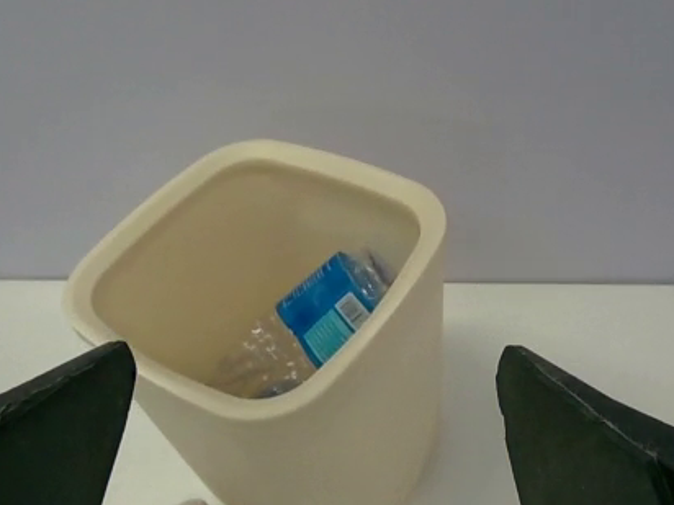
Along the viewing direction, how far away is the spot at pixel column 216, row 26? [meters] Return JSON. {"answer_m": 0.535}
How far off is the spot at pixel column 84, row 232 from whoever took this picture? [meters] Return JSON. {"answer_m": 0.745}
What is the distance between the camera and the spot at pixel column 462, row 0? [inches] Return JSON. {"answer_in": 19.1}
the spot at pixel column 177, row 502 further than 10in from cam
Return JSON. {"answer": true}
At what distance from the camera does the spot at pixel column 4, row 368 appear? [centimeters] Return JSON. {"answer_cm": 71.4}
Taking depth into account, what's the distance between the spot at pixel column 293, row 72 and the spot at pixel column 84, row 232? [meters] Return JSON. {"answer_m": 0.346}
